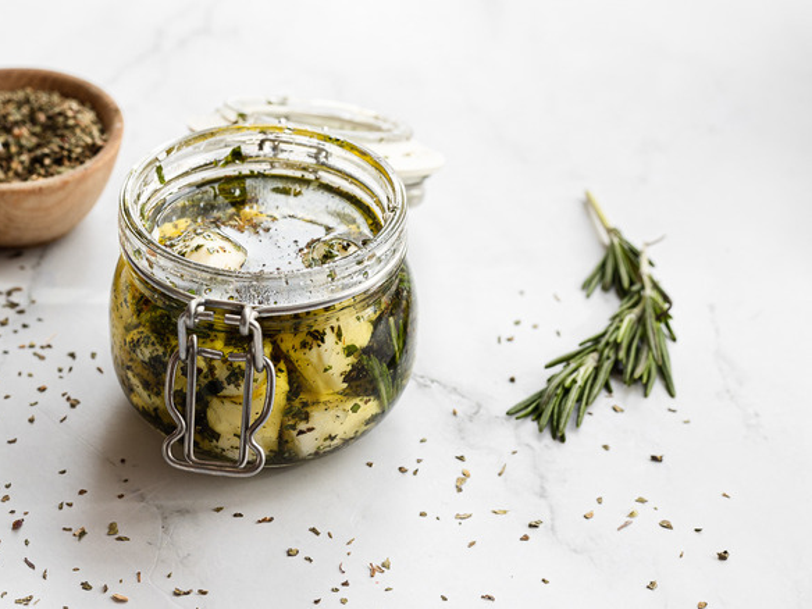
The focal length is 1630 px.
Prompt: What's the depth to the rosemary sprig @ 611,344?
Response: 61.0 cm

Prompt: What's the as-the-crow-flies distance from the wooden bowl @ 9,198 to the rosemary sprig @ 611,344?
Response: 23.6 cm

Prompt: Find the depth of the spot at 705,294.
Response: 65.2 cm

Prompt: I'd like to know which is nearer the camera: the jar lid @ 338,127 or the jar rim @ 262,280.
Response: The jar rim

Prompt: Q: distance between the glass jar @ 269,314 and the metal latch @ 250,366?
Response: 1.8 cm

